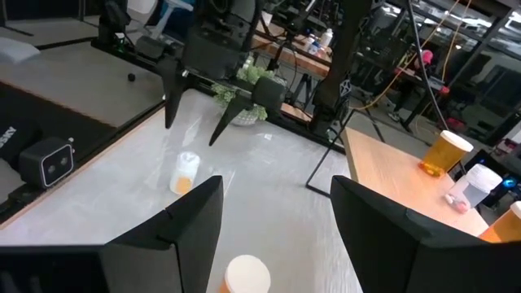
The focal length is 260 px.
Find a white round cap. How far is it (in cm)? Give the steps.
Pixel: (247, 276)
Edges: (225, 273), (269, 273)
Size in pixels = 269 - 225 = 44 px
True size ~ 4.4 cm
Distance from the camera = focal length * true size / size in pixels = 260 * 4.4 / 44 = 26.0 cm
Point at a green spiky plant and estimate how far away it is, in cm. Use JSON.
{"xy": [221, 97], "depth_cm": 55.4}
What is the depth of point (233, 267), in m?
0.254
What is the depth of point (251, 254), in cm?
35.3
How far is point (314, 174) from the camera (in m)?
0.574
